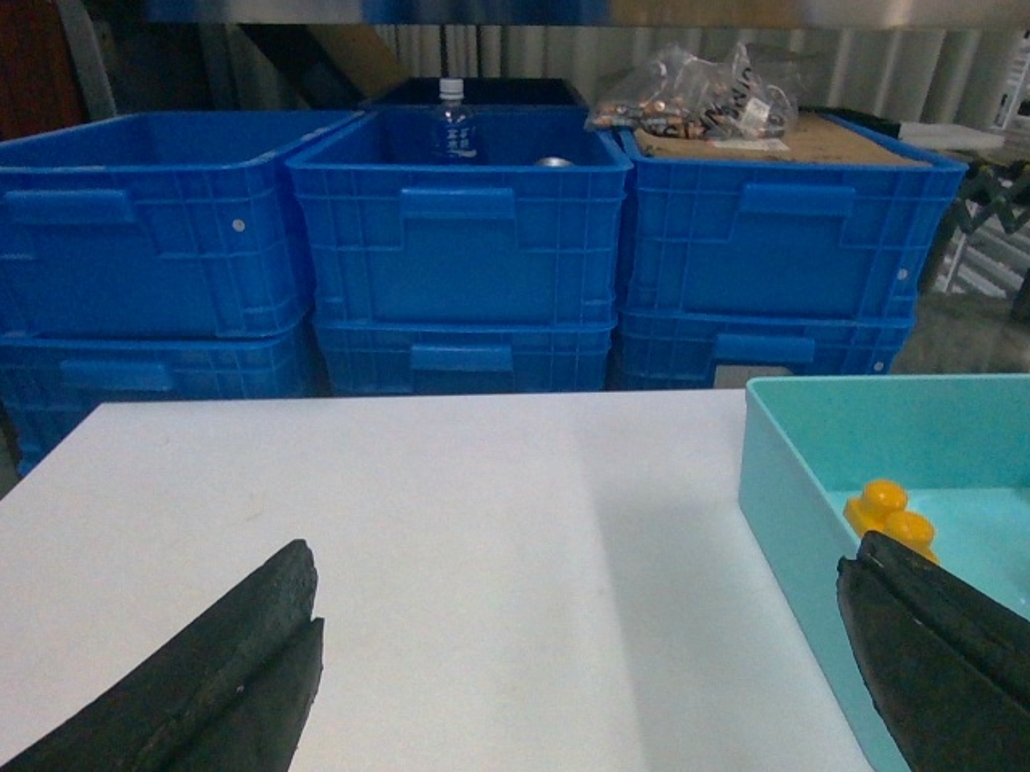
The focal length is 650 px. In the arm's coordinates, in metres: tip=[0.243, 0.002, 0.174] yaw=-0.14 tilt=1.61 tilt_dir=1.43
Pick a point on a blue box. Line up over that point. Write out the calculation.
Blue box: pixel (789, 483)
Where the gripper would land: below the picture
Offset right in the picture: about 0.146 m
Offset up in the picture: about 0.239 m
Picture right, in the arm's axes = (cos(yaw), sin(yaw)) = (cos(-0.14), sin(-0.14)) = (0.990, -0.140)
Picture up, in the arm's axes = (-sin(yaw), cos(yaw)) = (0.140, 0.990)
Move = offset right * picture right + offset up * picture up = 0.146 * (0.990, -0.140) + 0.239 * (0.140, 0.990) = (0.178, 0.216) m
Goal = tip + move = (0.243, 0.002) + (0.178, 0.216) = (0.421, 0.218) m
Length of the move = sqrt(0.178^2 + 0.216^2) = 0.280 m
Already lined up (within 0.02 m)? 0.280 >= 0.02, so no
